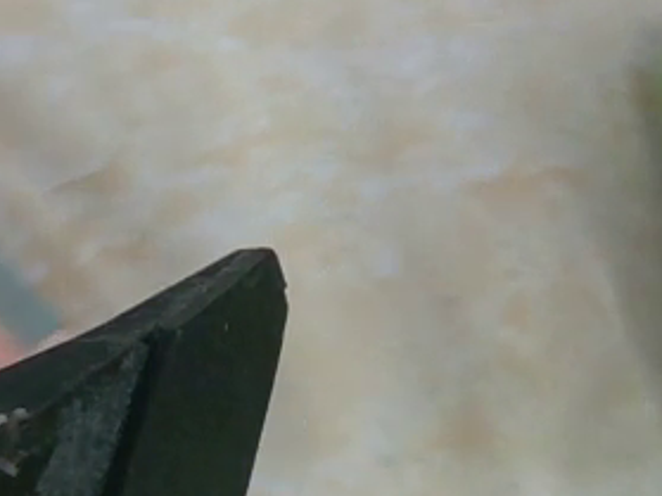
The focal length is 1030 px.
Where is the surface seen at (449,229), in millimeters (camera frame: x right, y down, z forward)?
(46, -7, 393)

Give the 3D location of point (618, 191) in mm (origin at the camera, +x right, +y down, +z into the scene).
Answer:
(116, -23, 405)

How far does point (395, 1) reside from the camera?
16.14 inches

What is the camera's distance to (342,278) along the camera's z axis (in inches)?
15.14

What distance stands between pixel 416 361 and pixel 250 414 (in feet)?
0.79

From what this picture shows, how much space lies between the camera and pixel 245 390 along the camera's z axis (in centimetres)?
14.2

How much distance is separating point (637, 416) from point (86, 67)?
240 millimetres

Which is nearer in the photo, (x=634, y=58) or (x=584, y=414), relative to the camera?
(x=584, y=414)

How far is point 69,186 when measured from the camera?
379 mm

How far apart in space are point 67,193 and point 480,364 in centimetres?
15.6

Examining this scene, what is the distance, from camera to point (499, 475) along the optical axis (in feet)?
1.24

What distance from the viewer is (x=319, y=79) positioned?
39.8 centimetres

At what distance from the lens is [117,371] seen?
0.11 metres

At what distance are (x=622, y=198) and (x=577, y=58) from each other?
6.2 centimetres

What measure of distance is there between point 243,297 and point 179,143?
25.4cm

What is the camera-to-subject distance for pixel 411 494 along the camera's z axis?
1.220 feet

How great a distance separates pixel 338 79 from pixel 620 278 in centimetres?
13.6

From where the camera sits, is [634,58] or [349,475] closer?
[349,475]

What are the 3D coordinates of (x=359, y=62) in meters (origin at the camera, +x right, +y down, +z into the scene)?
(0.012, -0.072, 0.402)

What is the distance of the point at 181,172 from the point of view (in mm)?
385
